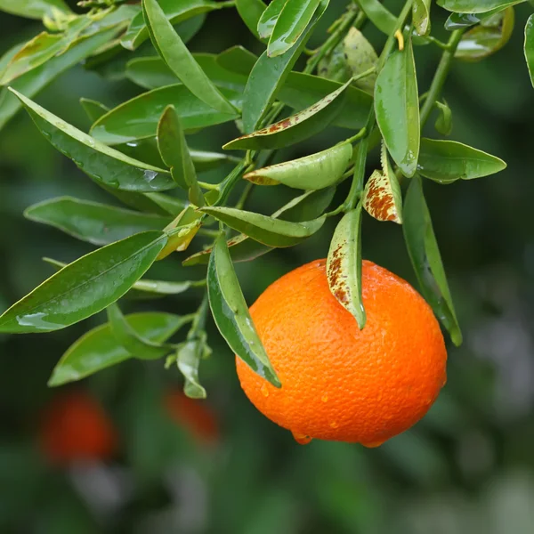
Query: Distance of the leaf with brown spot at (347,264) from the lens? Answer in a sentence.
Result: I'd say 375mm.
Query: Let me know the depth of the green leaf at (427,258). Tell me briefly.
Result: 442mm, roughly.
Query: What's the spatial distance between the orange fruit at (346,358) and the leaf with brown spot at (347,264)? Answer in a sentence.
Result: That's roughly 41mm.
